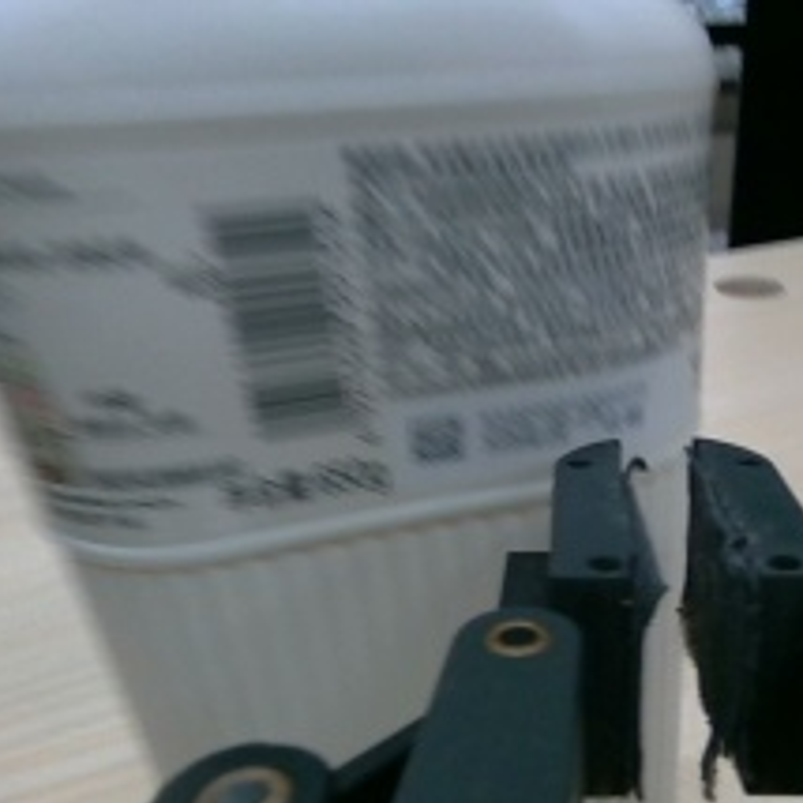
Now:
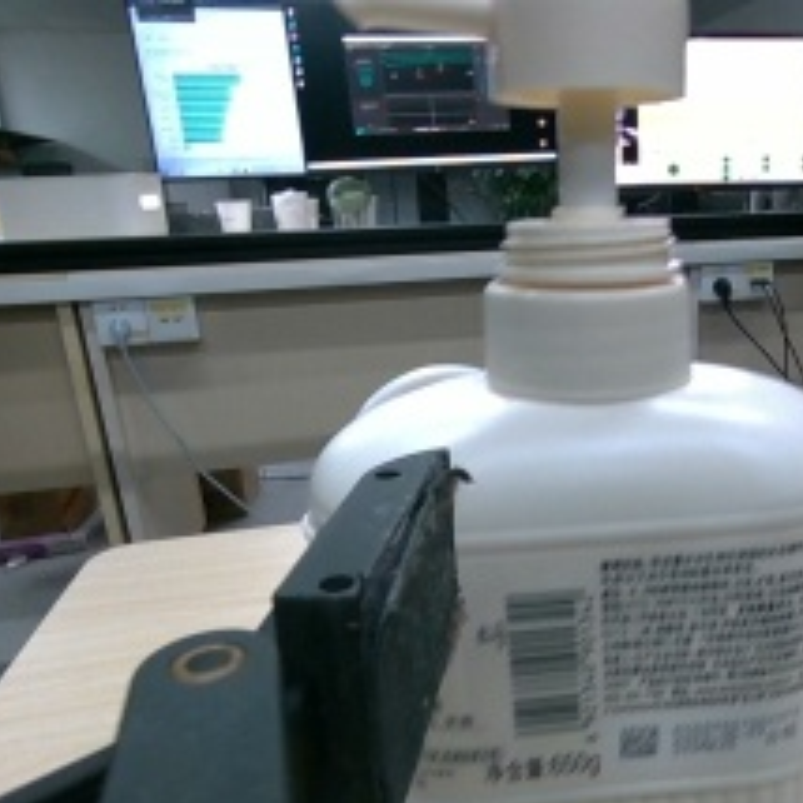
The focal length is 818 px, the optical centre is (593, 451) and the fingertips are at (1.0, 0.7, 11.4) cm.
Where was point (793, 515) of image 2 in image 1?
[619, 88]
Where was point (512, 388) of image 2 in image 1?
out of view
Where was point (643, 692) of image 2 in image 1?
[433, 364]
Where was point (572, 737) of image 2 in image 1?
[340, 436]
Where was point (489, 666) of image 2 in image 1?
[196, 328]
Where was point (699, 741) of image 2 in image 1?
[518, 434]
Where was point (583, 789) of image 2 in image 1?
[366, 513]
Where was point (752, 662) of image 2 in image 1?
[578, 314]
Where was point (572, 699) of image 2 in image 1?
[331, 378]
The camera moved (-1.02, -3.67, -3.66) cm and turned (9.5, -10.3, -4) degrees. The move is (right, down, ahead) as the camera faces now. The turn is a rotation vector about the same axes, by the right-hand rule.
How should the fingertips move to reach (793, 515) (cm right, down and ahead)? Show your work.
In image 1: (619, 88)
Lens distortion: small
Without the rotation = (619, 88) rotated by (-9.5, 10.3, 4) degrees = (783, 242)
Parallax in y = 242 − 515 = -273 px
Pixels from centre = 242 − 451 = -209 px
Depth = (focal length × move down − pixels from centre × move ahead) ÷ parallax = (818 × (-3.67) − (-209) × (-3.66)) ÷ (-273) = (-3002.06 − 764.94) ÷ (-273) = -3767 ÷ (-273) = 13.8 cm
Right of the camera = (x − centre x) × depth ÷ focal length = (793 − 593) × 13.8 ÷ 818 = 3.4 cm
Down from the camera = (y − centre y) × depth ÷ focal length = (515 − 451) × 13.8 ÷ 818 = 1.1 cm
Offset = (right, down, depth) − fingertips = (3.4, 1.1, 13.8) − (1.0, 0.7, 11.4) = (2.4, 0.4, 2.4) cm
Between the fingers? no
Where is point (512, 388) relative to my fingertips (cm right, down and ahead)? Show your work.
In image 1: out of view, so can't triangulate
Depth ≈ 12.8 cm
Right of the camera = (x − centre x) × depth ÷ focal length = (512 − 593) × 12.8 ÷ 818 = -1.3 cm
Down from the camera = (y − centre y) × depth ÷ focal length = (388 − 451) × 12.8 ÷ 818 = -1.0 cm
Offset = (right, down, depth) − fingertips = (-1.3, -1.0, 12.8) − (1.0, 0.7, 11.4) = (-2.3, -1.7, 1.4) cm
Between the fingers? no
